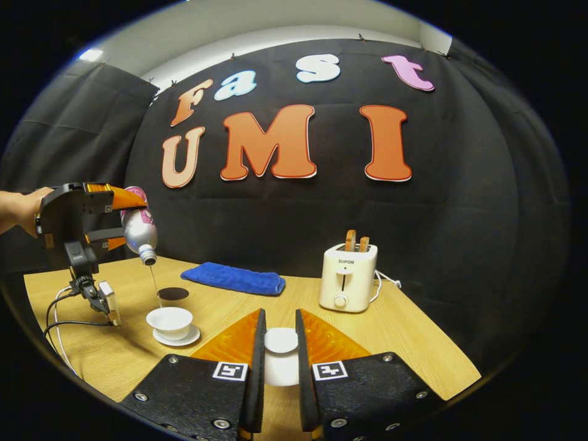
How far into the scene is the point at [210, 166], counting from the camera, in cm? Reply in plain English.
The point at [210, 166] is at a depth of 70 cm.
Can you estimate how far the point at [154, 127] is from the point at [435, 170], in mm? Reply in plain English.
Between the point at [435, 170] and the point at [154, 127], the distance is 1389 mm.
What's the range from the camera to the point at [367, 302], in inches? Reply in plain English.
From the viewpoint of this photo, the point at [367, 302] is 16 in away.
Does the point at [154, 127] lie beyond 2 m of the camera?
No.
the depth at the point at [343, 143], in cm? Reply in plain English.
From where the picture was taken, the point at [343, 143] is about 55 cm away.
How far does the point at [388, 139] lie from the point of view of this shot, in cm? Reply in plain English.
The z-distance from the camera to the point at [388, 139] is 50 cm.
